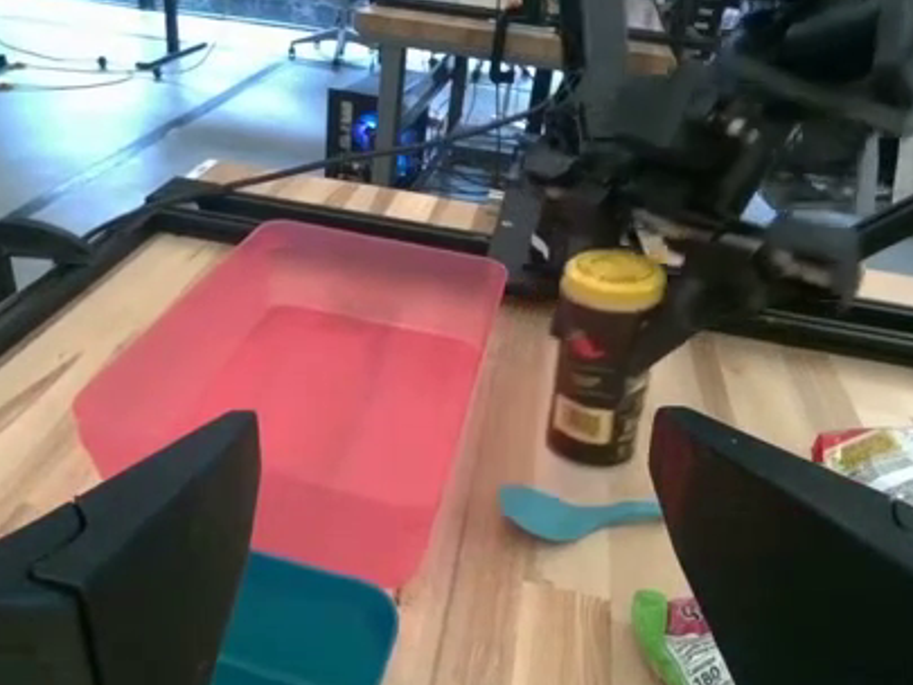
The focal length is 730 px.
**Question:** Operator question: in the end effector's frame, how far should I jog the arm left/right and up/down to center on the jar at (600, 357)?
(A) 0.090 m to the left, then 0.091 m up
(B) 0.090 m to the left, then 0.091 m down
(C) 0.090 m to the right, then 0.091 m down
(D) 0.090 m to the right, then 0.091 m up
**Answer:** C

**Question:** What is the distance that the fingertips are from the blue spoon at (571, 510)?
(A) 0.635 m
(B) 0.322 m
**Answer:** B

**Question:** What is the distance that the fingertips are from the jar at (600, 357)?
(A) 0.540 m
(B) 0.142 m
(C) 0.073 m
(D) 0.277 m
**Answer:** D

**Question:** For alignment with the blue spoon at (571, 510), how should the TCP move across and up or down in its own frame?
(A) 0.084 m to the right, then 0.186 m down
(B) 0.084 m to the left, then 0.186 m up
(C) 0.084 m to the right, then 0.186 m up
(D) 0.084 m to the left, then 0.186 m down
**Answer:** A

